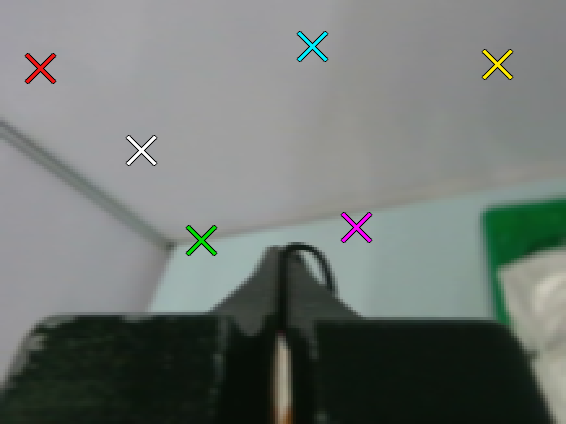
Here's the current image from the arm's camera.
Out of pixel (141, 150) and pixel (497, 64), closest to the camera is pixel (497, 64).
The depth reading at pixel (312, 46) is 48cm.
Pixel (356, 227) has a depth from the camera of 74cm.
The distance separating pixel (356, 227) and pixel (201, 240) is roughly 45cm.
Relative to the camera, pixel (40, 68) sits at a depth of 60cm.
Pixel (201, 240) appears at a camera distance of 97cm.
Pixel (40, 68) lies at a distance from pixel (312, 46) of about 48cm.
